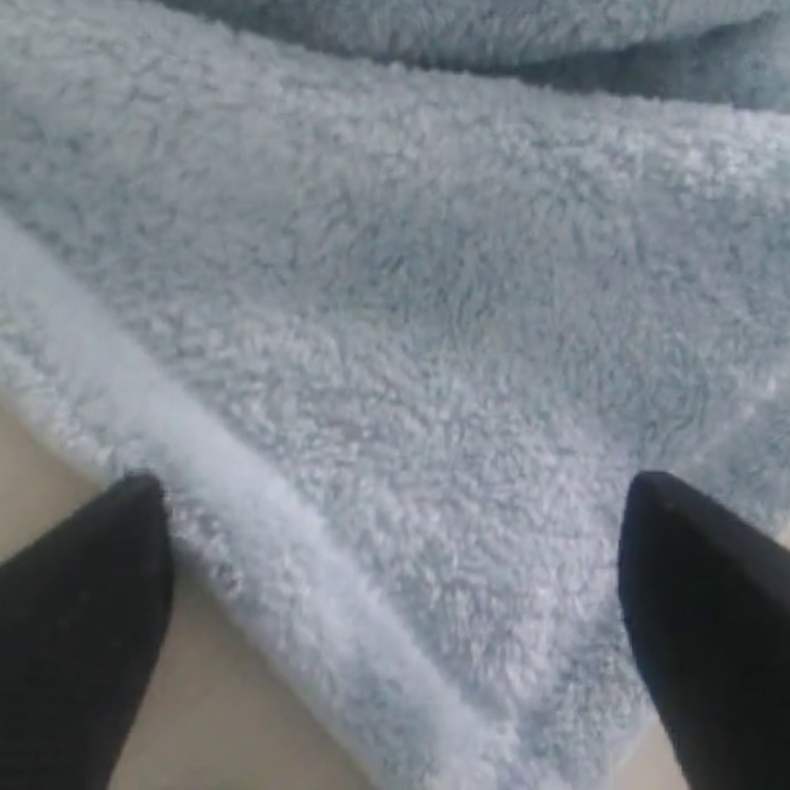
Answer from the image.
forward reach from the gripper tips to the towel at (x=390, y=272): 0.031 meters
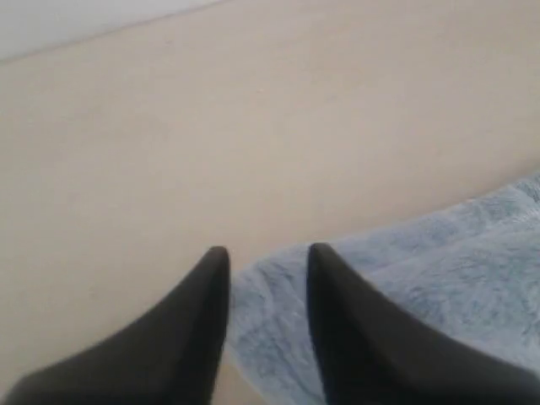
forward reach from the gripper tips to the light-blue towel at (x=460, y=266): 0.084 meters
